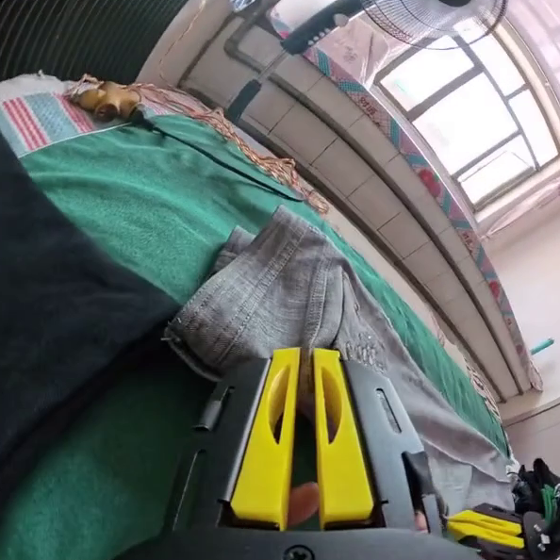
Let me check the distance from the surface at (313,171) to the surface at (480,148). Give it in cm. 311.5 cm
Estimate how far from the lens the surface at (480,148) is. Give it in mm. 2776 mm
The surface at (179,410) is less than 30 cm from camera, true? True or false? True
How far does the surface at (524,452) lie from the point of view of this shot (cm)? 149.4 cm
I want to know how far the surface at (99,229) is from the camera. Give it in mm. 260 mm
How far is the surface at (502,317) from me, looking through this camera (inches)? 58.7 in
